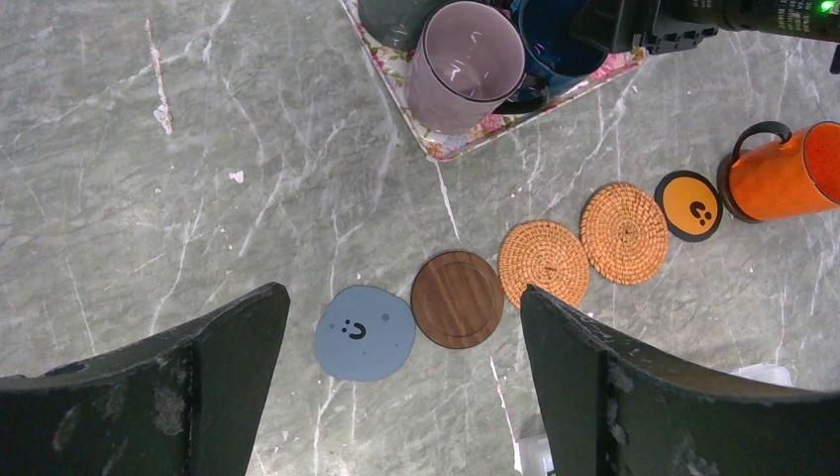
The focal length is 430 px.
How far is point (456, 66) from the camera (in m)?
0.401
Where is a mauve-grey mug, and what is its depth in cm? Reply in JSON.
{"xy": [468, 61], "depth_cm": 39.4}
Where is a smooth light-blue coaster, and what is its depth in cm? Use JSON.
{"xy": [366, 329], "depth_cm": 37.7}
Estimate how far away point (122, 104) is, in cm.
35.5
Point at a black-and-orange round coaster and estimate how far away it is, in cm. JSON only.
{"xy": [686, 195], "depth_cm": 48.1}
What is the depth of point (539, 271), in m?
0.422
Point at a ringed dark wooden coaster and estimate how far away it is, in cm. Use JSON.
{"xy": [456, 290], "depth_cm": 39.8}
